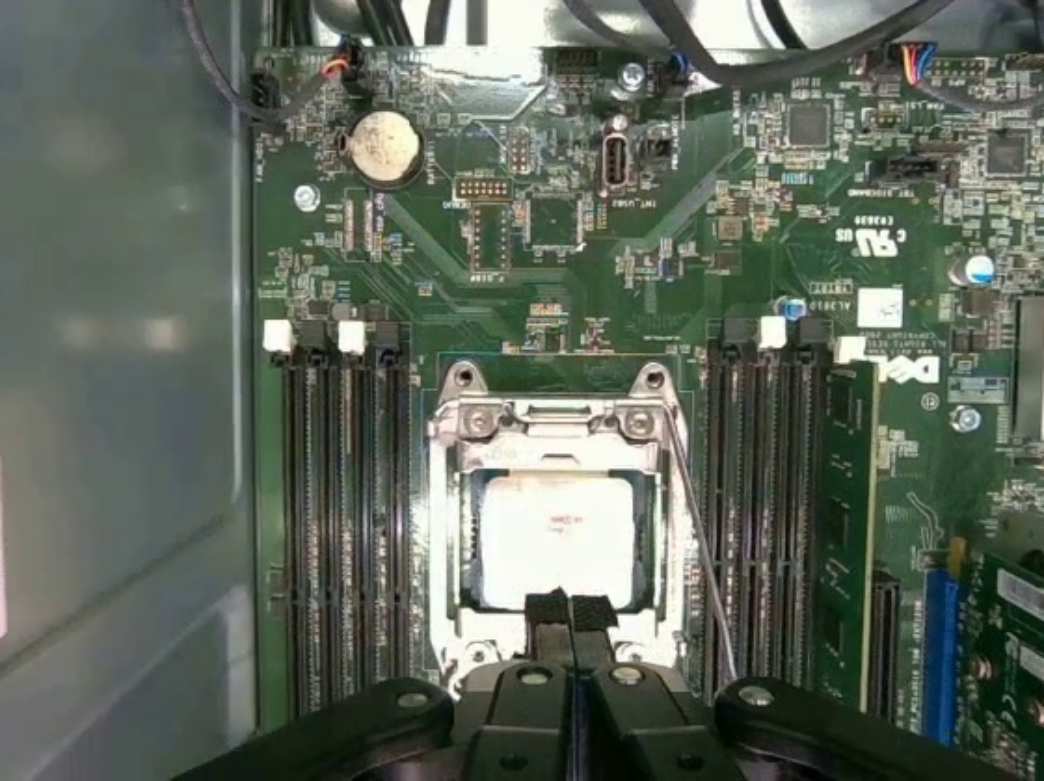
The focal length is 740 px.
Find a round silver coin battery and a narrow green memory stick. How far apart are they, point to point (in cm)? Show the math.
Round silver coin battery: pixel (384, 149), depth ≈ 21.2 cm
Narrow green memory stick: pixel (847, 519), depth ≈ 19.9 cm
Offset across the image ≈ 16.5 cm
Depth offset = 21.2 − 19.9 = 1.3 cm
Distance = √(offset across the image² + depth offset²) = √(16.5² + 1.3²) = 16.6 cm
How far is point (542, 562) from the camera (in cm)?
21.5
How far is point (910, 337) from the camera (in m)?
0.219
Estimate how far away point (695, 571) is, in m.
0.222
